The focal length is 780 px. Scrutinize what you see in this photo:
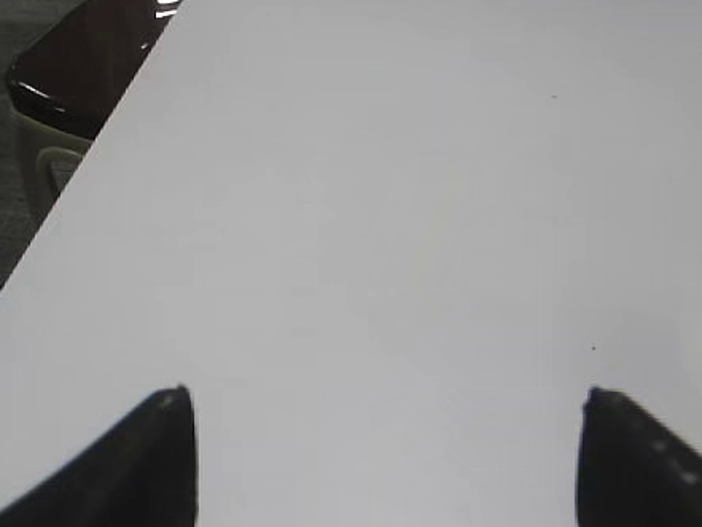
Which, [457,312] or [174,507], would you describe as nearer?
[174,507]

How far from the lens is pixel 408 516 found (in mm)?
353

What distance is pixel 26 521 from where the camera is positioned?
0.083 metres

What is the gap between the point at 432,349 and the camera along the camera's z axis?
0.409 meters

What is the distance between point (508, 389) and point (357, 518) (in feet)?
0.325

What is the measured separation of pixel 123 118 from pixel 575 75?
320mm

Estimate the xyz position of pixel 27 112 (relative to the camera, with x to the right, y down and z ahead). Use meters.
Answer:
(-0.336, -0.158, 0.824)

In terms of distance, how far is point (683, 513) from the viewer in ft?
0.276

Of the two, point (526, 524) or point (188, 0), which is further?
point (188, 0)

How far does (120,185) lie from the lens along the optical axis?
1.624 feet

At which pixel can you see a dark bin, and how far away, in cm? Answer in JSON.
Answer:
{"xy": [89, 61], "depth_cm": 83.4}

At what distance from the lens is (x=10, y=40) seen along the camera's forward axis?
181.0 cm

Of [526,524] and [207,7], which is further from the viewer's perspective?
[207,7]

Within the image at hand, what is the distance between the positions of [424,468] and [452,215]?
0.537 ft

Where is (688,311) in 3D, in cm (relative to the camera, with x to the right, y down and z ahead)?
(18.1, 2.6, 42.0)

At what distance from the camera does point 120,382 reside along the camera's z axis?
1.319ft

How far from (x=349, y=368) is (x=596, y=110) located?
10.40 inches

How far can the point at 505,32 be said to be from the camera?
594 millimetres
